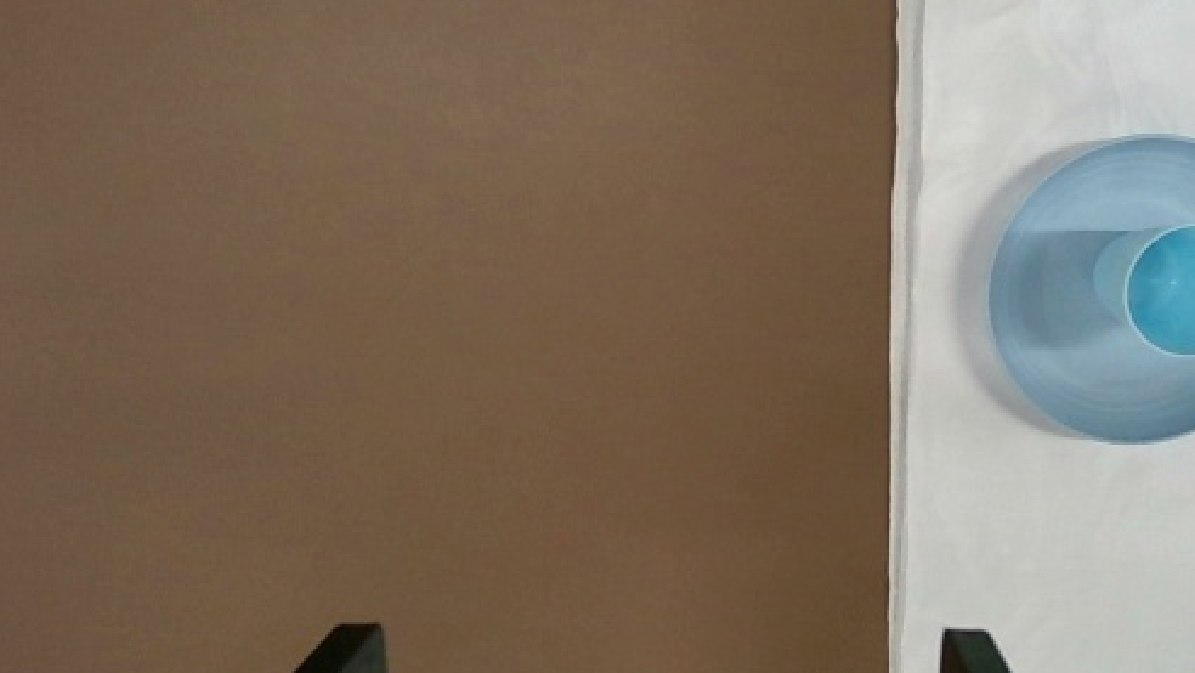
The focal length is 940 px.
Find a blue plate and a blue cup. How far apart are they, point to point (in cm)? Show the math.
Blue plate: at (1072, 360), depth ≈ 61.7 cm
Blue cup: at (1181, 283), depth ≈ 58.7 cm
Gap across the image ≈ 7.6 cm
Depth gap = 61.7 - 58.7 = 3.0 cm
Total distance = √(gap across the image² + depth gap²) = √(7.6² + 3.0²) = 8.2 cm
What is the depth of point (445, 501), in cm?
66.5
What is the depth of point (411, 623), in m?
0.683
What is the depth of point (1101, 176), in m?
0.598
